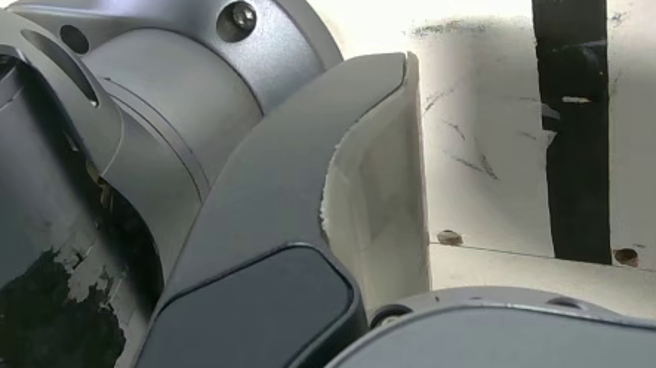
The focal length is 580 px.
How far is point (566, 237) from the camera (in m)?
0.206
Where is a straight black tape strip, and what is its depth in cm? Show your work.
Position in the image: (570, 25)
Opposite edges: (534, 30), (606, 28)
Size in the image = √((606 − 534)² + (30 − 28)²) = 72 px
Physical size ≈ 2.0 cm
Depth = focal length × physical size ÷ size in the image = 580 × 2.0 ÷ 72 = 16.1 cm
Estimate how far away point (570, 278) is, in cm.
21.6
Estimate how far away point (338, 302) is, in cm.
6.7
